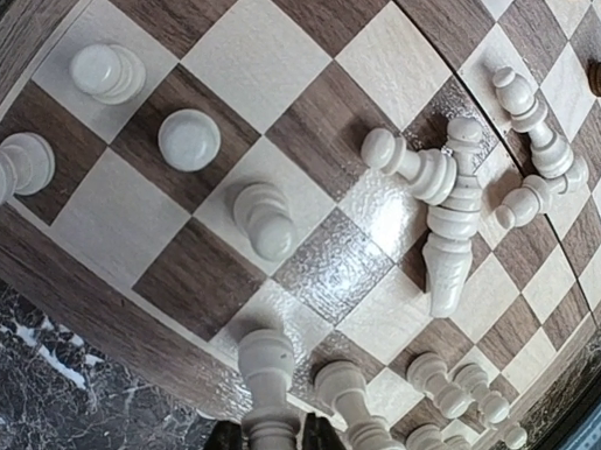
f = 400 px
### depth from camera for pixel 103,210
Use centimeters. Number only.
10.2

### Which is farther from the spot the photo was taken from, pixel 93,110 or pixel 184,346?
pixel 184,346

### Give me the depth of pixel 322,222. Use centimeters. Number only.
12.0

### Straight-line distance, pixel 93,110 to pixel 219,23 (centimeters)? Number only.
4.1

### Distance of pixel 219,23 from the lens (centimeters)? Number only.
9.6

